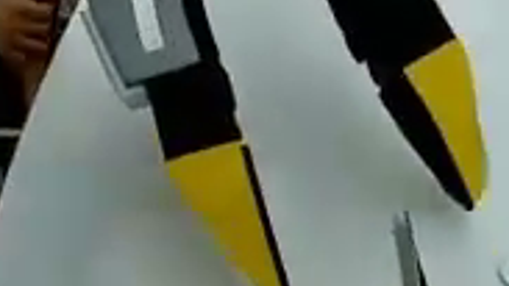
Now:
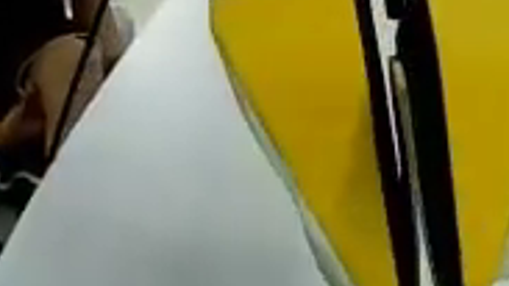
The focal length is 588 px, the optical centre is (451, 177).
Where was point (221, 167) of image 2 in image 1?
hidden
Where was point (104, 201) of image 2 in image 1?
[93, 149]
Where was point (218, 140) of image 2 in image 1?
hidden
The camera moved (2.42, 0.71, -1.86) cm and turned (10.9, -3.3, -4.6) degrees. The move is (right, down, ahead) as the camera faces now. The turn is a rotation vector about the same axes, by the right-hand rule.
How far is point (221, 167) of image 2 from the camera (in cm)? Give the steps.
In image 1: hidden, so can't triangulate
Depth by eye ≈ 26.4 cm
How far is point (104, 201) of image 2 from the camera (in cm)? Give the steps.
In image 1: (93, 149)
Lens distortion: too large to triangulate
Depth by eye ≈ 24.3 cm
